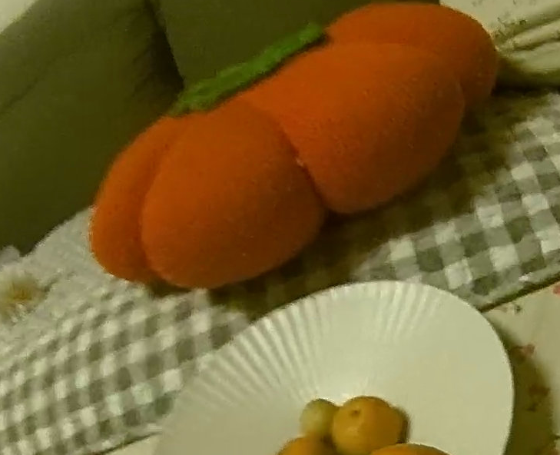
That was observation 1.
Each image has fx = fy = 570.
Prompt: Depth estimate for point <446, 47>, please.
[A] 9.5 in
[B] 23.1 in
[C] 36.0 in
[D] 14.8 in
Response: [D] 14.8 in

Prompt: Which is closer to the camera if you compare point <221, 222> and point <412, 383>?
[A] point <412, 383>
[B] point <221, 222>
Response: [A] point <412, 383>

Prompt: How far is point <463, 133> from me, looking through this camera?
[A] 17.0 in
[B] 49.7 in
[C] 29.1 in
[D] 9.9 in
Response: [A] 17.0 in

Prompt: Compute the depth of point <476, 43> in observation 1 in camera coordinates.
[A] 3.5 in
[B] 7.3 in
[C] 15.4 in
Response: [C] 15.4 in

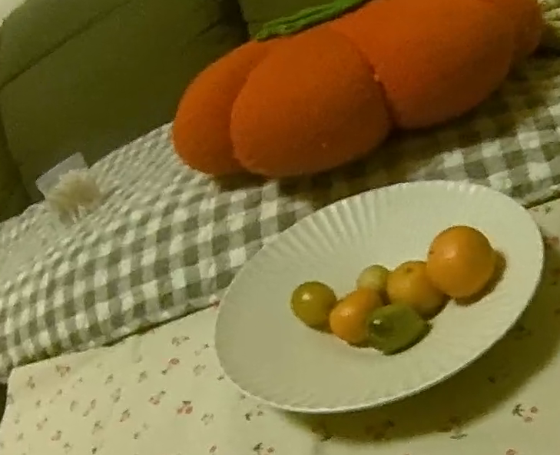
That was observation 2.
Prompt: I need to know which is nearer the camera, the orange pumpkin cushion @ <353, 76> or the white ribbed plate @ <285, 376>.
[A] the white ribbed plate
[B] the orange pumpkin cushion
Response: [A] the white ribbed plate

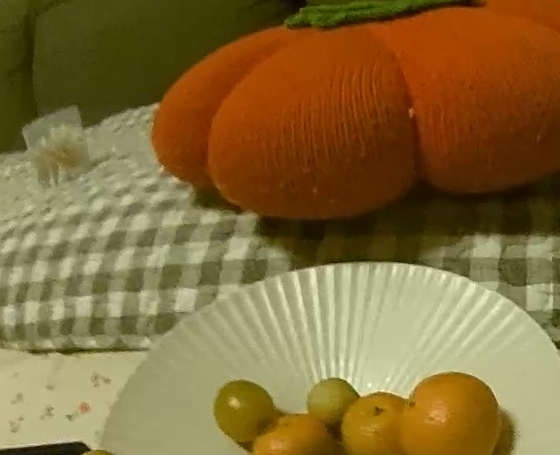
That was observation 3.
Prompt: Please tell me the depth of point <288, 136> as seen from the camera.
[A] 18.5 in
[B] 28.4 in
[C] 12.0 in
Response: [C] 12.0 in

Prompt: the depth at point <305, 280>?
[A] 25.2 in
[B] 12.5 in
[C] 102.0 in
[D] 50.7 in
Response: [B] 12.5 in

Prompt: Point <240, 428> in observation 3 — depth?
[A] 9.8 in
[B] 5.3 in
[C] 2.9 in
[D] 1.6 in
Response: [A] 9.8 in

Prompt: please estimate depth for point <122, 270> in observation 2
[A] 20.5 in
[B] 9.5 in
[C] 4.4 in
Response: [A] 20.5 in

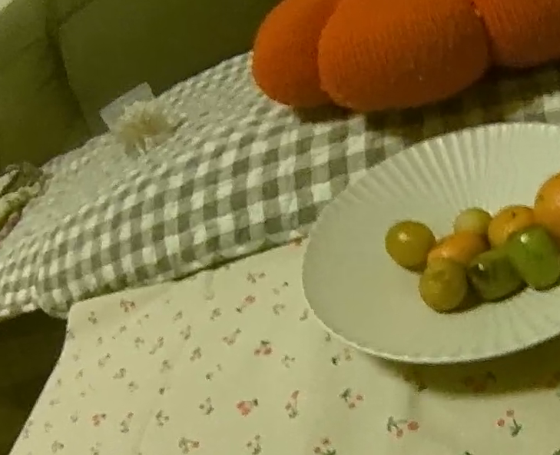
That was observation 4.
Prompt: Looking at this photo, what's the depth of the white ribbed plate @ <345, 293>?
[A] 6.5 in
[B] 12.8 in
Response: [B] 12.8 in

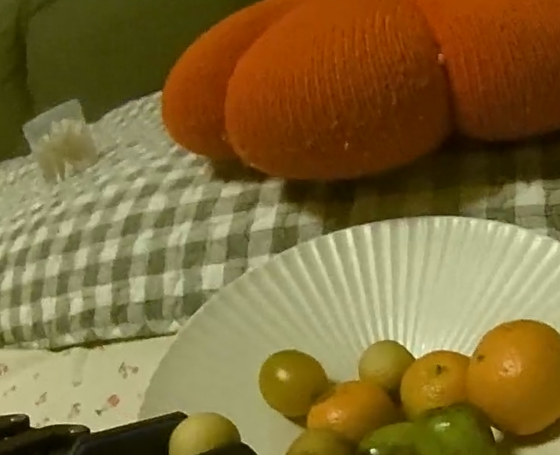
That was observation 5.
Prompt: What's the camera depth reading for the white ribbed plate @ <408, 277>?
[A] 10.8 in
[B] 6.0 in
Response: [A] 10.8 in

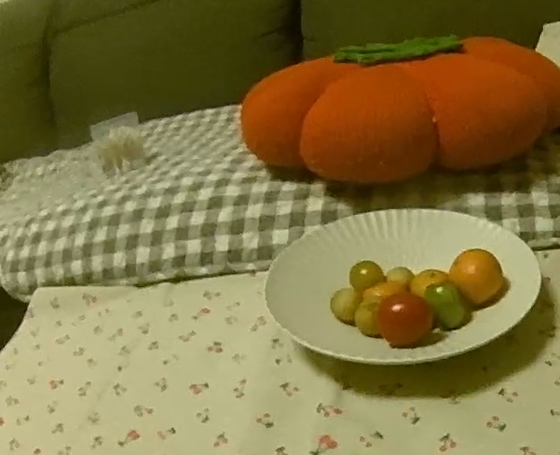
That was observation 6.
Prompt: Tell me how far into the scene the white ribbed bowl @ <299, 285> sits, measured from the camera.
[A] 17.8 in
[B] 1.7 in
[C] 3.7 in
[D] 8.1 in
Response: [A] 17.8 in

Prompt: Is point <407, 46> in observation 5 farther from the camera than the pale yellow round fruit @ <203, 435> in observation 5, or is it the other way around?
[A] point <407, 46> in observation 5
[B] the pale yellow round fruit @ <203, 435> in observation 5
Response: [A] point <407, 46> in observation 5

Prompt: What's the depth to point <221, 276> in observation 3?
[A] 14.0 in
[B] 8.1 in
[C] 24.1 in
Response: [A] 14.0 in

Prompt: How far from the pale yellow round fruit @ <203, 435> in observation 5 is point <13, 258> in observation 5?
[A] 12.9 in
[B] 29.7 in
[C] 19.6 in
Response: [A] 12.9 in

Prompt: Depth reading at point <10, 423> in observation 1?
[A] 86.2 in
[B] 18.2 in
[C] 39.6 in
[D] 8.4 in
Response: [B] 18.2 in

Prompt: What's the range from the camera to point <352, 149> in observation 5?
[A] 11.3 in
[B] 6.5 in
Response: [A] 11.3 in

